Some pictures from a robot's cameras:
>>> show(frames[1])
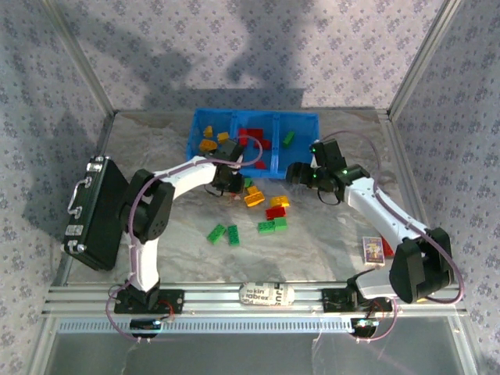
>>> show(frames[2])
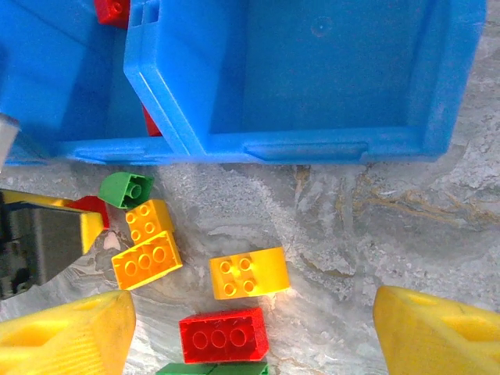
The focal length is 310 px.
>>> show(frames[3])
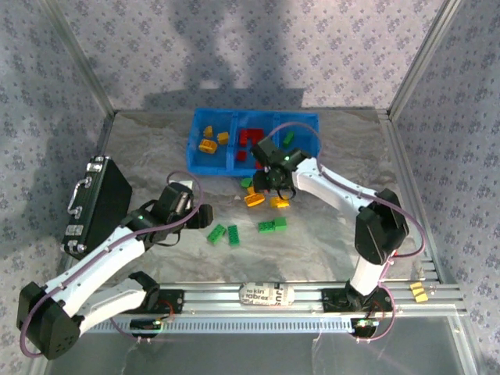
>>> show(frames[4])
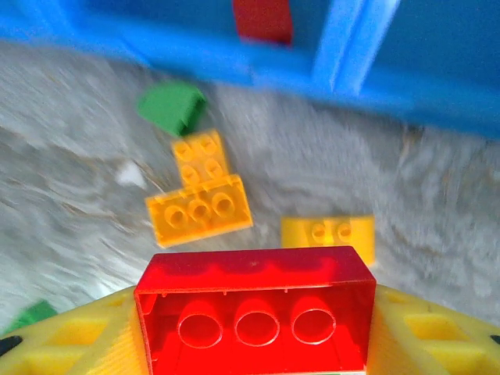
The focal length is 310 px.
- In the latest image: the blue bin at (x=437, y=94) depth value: 14.9cm.
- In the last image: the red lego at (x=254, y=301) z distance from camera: 8.0cm.
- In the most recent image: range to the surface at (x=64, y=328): 7.1cm.
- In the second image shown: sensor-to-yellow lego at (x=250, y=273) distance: 22.4cm.
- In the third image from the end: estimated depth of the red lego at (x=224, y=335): 22.4cm.
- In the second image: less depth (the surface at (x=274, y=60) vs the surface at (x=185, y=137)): The surface at (x=185, y=137).
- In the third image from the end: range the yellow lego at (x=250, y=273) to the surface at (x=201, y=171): 10.0cm.
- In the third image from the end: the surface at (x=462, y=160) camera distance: 19.9cm.
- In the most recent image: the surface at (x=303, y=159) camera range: 21.1cm.
